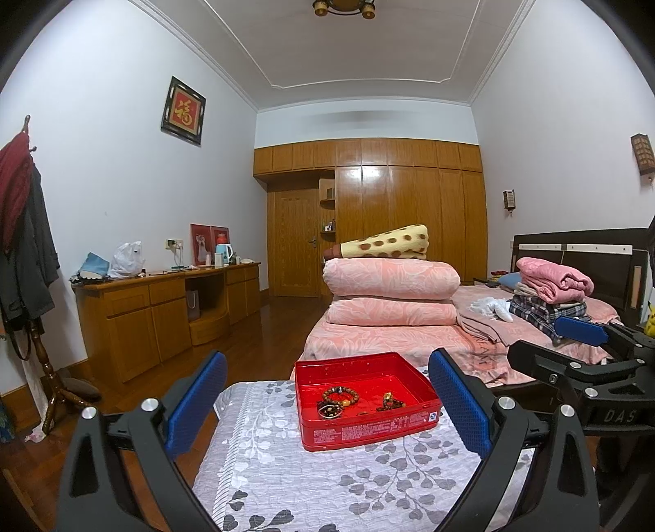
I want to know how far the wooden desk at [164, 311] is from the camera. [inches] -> 57.2 inches
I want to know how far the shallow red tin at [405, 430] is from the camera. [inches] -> 13.9 inches
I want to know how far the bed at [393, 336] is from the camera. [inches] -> 40.5 inches
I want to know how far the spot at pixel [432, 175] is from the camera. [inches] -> 125.7 inches
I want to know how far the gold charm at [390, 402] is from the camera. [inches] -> 17.4 inches
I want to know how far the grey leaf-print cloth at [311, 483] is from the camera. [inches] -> 10.3 inches
